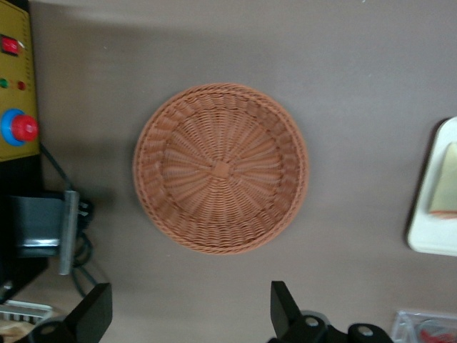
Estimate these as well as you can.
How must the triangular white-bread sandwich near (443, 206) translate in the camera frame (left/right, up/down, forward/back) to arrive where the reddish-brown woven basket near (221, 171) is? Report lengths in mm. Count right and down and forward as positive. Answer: (-425, -67, -25)
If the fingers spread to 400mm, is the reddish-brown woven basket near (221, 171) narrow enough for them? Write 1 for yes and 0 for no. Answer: 1
